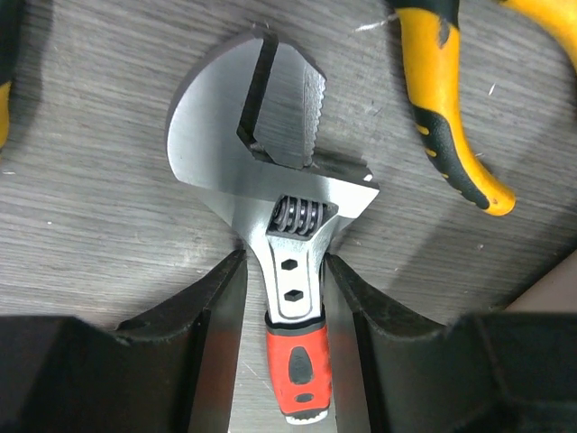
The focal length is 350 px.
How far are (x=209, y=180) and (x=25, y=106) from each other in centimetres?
5.6

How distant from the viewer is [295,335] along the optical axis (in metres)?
0.167

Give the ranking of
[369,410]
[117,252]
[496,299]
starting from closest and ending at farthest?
[369,410] < [117,252] < [496,299]

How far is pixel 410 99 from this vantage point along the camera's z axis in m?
0.102

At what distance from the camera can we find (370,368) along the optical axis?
0.063 m

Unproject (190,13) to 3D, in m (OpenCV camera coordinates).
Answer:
(-0.025, -0.052, 0.089)

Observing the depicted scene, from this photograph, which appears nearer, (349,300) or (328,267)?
(349,300)

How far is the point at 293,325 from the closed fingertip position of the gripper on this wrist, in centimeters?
3.7

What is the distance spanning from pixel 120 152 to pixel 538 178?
0.512 ft

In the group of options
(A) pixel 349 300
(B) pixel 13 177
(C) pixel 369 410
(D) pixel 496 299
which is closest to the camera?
(C) pixel 369 410

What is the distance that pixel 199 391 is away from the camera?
7.0 cm

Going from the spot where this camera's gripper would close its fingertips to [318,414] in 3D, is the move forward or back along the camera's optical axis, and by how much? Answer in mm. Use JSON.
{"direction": "forward", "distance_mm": 84}

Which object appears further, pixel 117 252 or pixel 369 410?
pixel 117 252

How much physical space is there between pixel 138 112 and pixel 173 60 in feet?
0.063

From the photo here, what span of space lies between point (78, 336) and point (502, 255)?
0.602 ft

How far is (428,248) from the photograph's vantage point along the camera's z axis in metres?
0.160

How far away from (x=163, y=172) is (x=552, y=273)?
0.183 metres

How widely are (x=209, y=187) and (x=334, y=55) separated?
5.3cm

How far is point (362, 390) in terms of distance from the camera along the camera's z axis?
0.069 m

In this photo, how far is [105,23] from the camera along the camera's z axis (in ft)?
0.290

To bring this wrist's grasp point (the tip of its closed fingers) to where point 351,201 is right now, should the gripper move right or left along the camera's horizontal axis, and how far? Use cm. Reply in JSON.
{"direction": "right", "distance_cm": 2.3}

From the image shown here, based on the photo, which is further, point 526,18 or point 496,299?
point 496,299

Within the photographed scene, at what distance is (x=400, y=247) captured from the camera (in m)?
0.157

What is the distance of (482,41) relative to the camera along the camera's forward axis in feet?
0.335

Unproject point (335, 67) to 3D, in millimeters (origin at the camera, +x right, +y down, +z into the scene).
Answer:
(14, -44, 102)

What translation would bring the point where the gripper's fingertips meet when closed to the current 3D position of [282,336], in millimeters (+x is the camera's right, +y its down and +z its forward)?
(-1, 39, 17)

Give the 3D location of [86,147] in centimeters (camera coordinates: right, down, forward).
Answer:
(-6.3, -2.2, 11.0)
